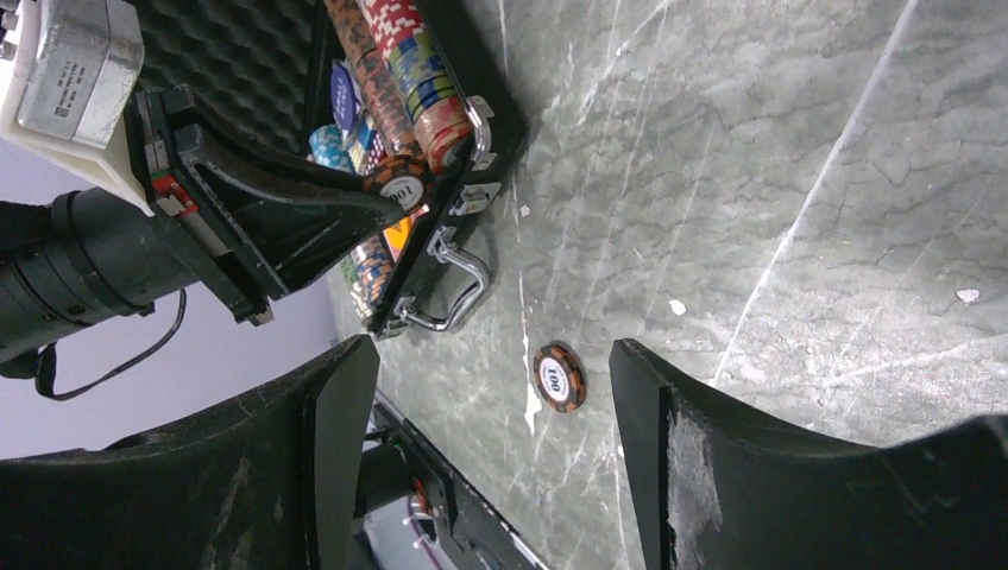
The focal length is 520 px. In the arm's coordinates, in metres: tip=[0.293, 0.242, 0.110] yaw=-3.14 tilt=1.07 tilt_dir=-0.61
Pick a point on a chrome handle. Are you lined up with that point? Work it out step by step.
Chrome handle: at (449, 254)
Going straight down, the gripper lands at: (713, 282)
Gap right in the picture ≈ -0.165 m
Gap up in the picture ≈ -0.024 m (measured parallel to the ground, though from here the point appears above the landing spot)
Picture right, in the arm's axes = (cos(yaw), sin(yaw)) = (cos(-3.14), sin(-3.14)) = (-1.000, -0.002)
Picture up, in the arm's axes = (-sin(yaw), cos(yaw)) = (0.002, -1.000)
Move = gap right * picture right + gap up * picture up = -0.165 * (-1.000, -0.002) + (-0.024) * (0.002, -1.000) = (0.165, 0.024) m
Goal = tip + move = (0.293, 0.242) + (0.165, 0.024) = (0.458, 0.266) m
Length of the move = sqrt(0.165^2 + 0.024^2) = 0.167 m
Lined up (within 0.02 m)? 0.167 >= 0.02, so no
